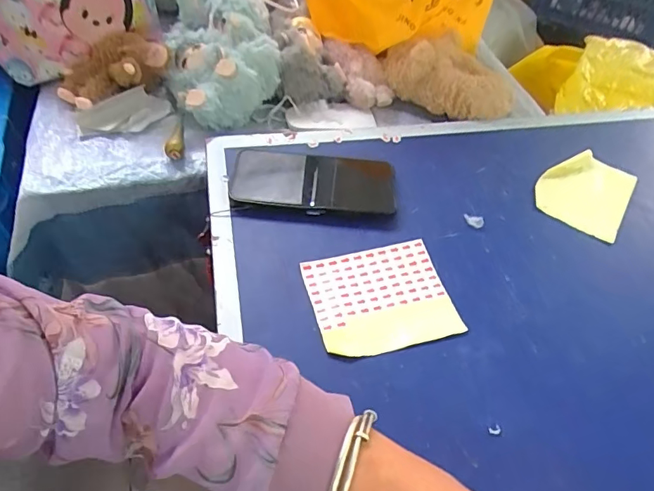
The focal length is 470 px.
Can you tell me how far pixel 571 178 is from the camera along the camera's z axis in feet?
1.745

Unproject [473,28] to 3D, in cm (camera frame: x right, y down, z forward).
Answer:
(20.6, -30.5, 66.8)

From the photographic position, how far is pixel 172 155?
20.38 inches

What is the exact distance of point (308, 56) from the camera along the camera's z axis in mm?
581

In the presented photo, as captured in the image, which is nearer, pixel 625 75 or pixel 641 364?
pixel 641 364

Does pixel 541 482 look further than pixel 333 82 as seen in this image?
No

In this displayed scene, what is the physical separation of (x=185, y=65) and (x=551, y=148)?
0.445m

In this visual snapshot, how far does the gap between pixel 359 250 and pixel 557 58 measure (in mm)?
852

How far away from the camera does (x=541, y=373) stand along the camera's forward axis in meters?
0.389

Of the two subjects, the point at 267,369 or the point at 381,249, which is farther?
the point at 381,249

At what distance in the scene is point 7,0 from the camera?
50.7 centimetres

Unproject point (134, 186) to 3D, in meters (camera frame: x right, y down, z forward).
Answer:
(-0.206, -0.063, 0.507)

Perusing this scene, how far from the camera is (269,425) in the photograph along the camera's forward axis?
27.7 centimetres

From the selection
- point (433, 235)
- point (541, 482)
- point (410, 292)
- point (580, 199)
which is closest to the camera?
point (541, 482)

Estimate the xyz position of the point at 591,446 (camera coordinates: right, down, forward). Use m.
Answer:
(0.202, 0.154, 0.362)

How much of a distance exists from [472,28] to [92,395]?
0.646 metres

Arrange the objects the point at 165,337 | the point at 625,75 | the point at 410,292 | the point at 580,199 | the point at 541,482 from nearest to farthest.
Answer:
1. the point at 165,337
2. the point at 541,482
3. the point at 410,292
4. the point at 580,199
5. the point at 625,75

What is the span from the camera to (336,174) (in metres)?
0.514

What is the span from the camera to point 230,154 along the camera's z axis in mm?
511

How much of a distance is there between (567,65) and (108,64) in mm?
937

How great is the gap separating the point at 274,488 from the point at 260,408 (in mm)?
47

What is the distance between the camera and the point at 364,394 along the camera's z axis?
36.2cm

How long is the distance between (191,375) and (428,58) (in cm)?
47.5
